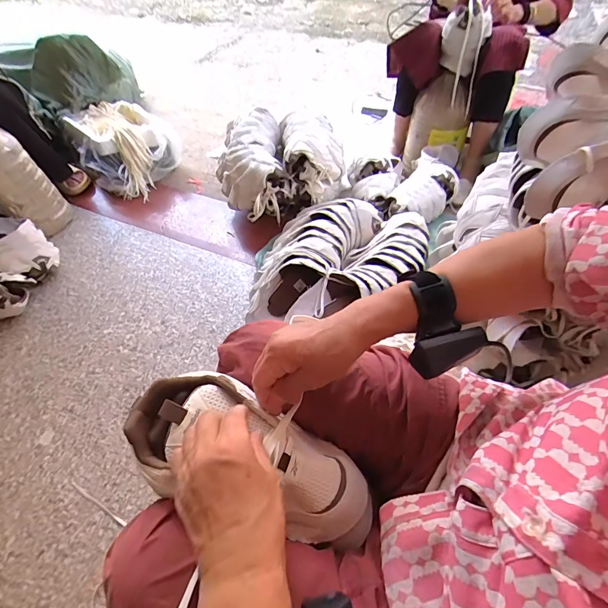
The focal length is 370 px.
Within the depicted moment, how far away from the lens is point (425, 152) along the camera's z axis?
1.30 metres

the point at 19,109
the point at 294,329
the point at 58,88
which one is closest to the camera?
the point at 294,329

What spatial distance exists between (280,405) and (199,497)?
0.13m

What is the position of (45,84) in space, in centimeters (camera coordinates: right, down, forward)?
(-97.4, -82.9, 140.3)

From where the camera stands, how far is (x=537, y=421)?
0.30 meters

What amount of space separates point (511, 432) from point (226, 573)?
0.23 metres

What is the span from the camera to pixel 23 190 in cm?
110.5

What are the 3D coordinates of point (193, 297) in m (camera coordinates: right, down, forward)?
(-0.313, -0.017, 1.036)

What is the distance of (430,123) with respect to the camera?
1231mm

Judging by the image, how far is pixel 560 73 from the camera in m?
0.51

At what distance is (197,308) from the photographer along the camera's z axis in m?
1.01

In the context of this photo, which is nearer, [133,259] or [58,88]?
[133,259]

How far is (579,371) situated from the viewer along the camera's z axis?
713 millimetres

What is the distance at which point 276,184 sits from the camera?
1.09 metres

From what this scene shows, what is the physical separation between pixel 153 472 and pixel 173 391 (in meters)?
0.08

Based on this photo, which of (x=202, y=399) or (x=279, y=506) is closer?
(x=279, y=506)

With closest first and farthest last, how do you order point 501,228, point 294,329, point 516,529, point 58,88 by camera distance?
point 516,529
point 294,329
point 501,228
point 58,88

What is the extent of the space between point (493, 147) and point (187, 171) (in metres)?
1.18

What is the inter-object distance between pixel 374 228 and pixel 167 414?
2.738 feet

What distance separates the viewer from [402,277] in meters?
0.36

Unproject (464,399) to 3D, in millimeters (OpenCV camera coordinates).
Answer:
(165, 98, 372)

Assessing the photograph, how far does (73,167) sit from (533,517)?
1.64 metres

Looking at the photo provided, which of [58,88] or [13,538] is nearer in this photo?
[13,538]
